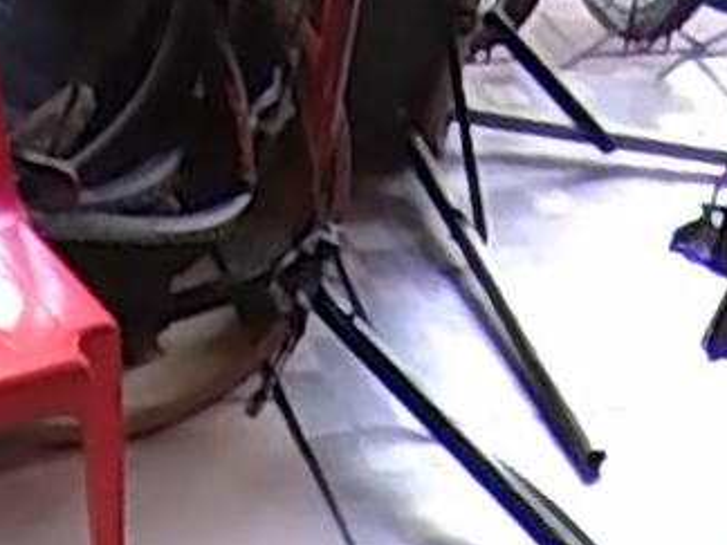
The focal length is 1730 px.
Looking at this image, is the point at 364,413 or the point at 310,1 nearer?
the point at 310,1

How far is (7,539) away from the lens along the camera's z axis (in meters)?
1.929

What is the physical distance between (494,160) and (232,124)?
1.829 feet

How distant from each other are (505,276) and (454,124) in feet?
0.920

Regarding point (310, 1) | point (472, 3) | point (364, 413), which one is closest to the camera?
point (310, 1)

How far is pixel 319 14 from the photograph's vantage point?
2011 mm

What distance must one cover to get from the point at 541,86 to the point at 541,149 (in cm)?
14.8

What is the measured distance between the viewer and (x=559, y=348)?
2412 millimetres

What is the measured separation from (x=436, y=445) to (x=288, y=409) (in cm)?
21.1

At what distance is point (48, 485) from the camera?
6.300 feet

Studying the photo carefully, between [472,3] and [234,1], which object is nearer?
[234,1]

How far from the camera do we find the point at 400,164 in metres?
2.756

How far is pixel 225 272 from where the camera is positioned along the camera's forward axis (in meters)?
2.324

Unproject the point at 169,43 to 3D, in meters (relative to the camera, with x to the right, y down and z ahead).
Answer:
(-0.261, -0.308, 2.302)

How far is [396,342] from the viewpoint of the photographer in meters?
2.495

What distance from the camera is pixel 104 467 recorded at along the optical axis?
176.6 centimetres

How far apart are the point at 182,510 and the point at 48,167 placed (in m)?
0.432

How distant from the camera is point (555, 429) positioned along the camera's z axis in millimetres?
2294

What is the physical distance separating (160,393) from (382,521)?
35.4cm

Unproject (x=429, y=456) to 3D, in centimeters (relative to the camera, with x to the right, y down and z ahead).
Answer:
(8.0, 22.6, 215.3)

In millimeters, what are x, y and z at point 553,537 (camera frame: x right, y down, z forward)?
(219, 307, 2050)

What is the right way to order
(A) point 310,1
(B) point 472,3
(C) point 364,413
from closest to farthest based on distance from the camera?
(A) point 310,1 → (C) point 364,413 → (B) point 472,3
